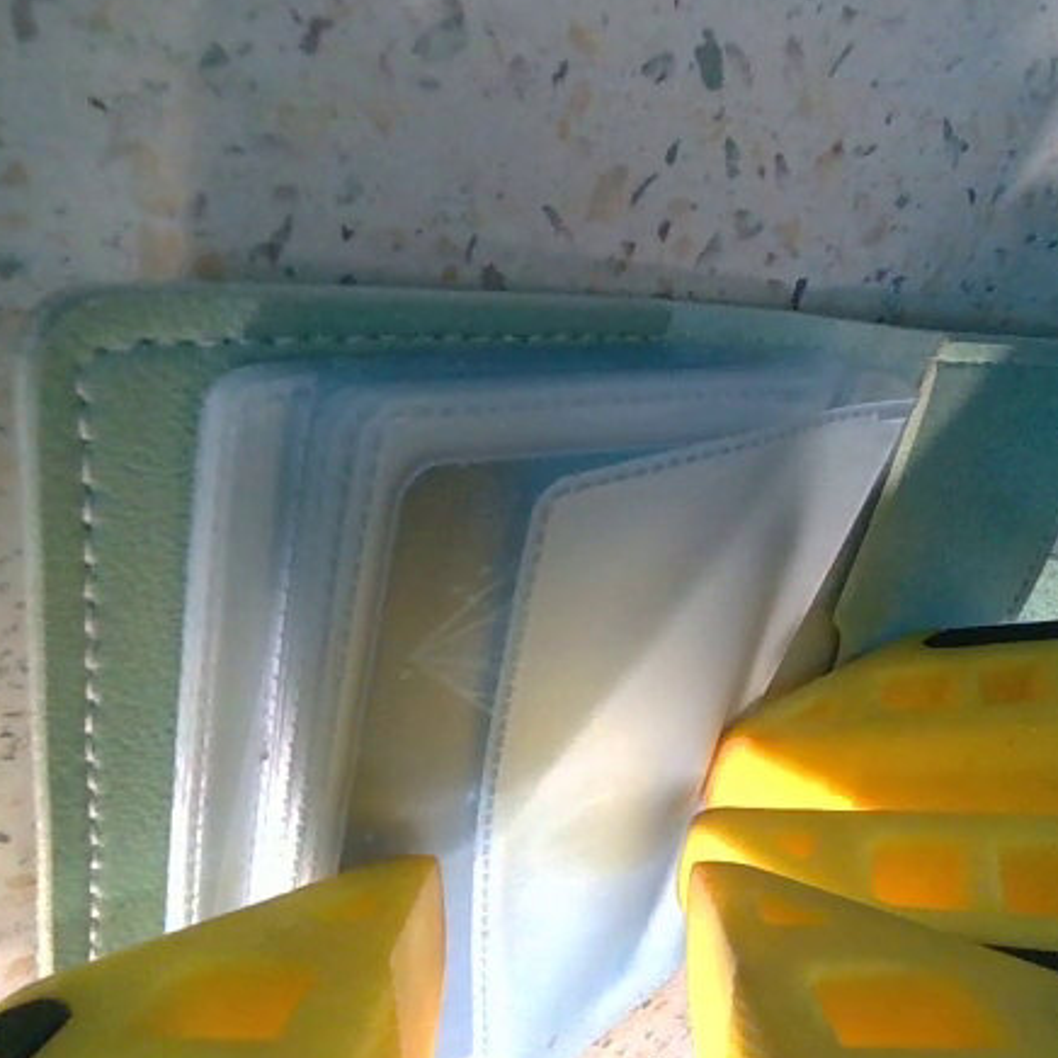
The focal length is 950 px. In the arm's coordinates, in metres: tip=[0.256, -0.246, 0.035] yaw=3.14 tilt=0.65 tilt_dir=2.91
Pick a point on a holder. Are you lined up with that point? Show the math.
Holder: at (112, 685)
Going straight down, the gripper lands at: (505, 840)
Error right in the picture ≈ -0.029 m
Error up in the picture ≈ 0.028 m
Picture right, in the arm's axes = (cos(yaw), sin(yaw)) = (cos(3.14), sin(3.14)) = (-1.000, 0.002)
Picture up, in the arm's axes = (-sin(yaw), cos(yaw)) = (-0.002, -1.000)
Move = error right · picture right + error up · picture up = -0.029 · (-1.000, 0.002) + 0.028 · (-0.002, -1.000) = (0.029, -0.028) m
Goal = tip + move = (0.256, -0.246) + (0.029, -0.028) = (0.285, -0.274) m
Distance to move = √(0.029² + (-0.028)²) = 0.040 m
Lined up (within 0.02 m)? 0.040 ≥ 0.02, so no
